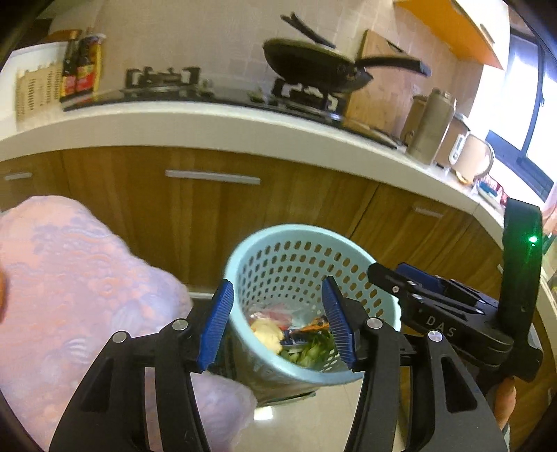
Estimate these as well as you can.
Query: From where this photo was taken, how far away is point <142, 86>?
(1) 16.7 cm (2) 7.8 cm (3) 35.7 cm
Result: 3
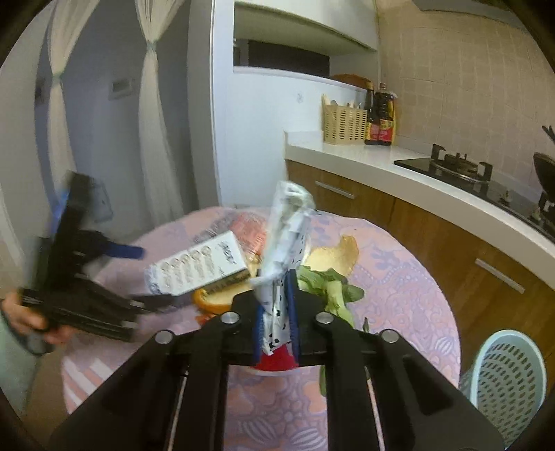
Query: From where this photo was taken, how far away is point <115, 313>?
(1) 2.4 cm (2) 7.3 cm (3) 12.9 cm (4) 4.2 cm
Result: 3
